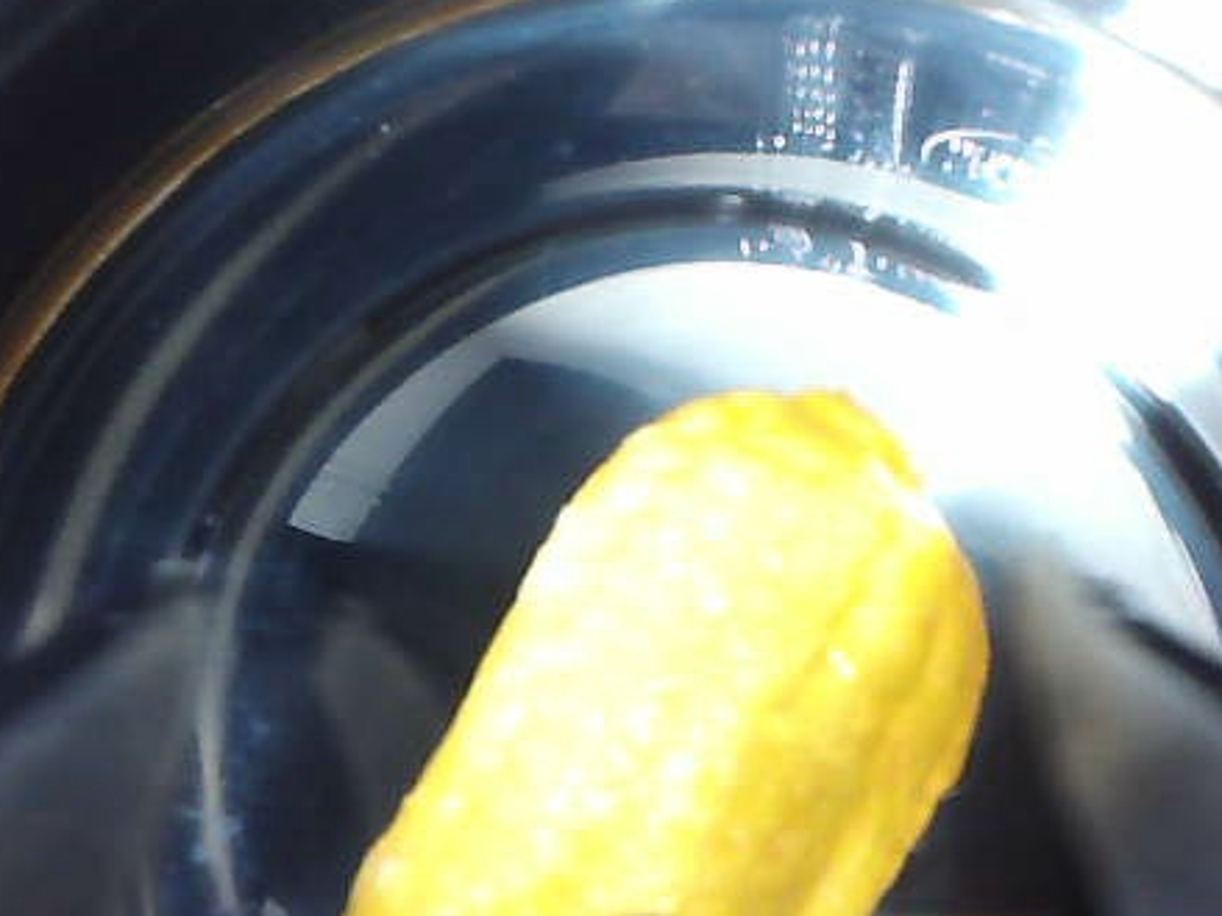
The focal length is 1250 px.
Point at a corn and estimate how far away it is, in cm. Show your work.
Pixel: (705, 739)
Edge pixels: (482, 663), (882, 889)
Size in pixels = sqrt((882 - 482)**2 + (889 - 663)**2) = 459 px
Real size ~ 3.5 cm
Depth = focal length * real size / size in pixels = 1250 * 3.5 / 459 = 9.5 cm
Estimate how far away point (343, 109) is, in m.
0.145
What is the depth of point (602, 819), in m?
0.091
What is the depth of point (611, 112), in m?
0.151
